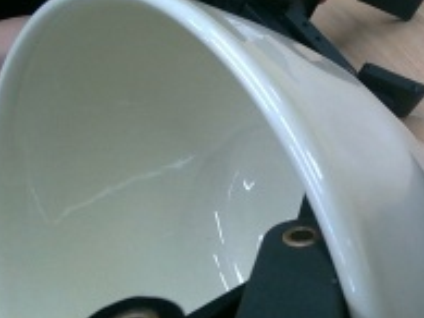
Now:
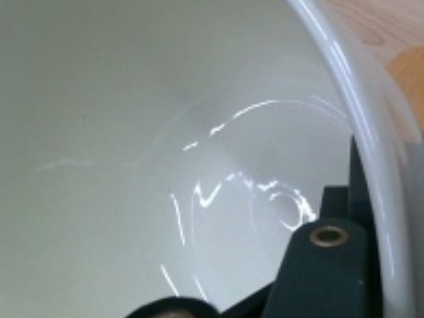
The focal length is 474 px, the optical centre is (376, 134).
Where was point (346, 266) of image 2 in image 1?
on the gripper
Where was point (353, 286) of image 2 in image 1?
on the gripper
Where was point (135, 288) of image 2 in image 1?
out of view
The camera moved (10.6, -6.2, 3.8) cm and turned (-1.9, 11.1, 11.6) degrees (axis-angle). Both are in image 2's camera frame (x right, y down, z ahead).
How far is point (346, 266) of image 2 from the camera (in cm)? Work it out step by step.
In image 1: it moves with the camera, so can't triangulate
Estimated depth ≈ 6.7 cm
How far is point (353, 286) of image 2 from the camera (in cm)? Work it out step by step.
In image 1: it moves with the camera, so can't triangulate
Estimated depth ≈ 6.3 cm
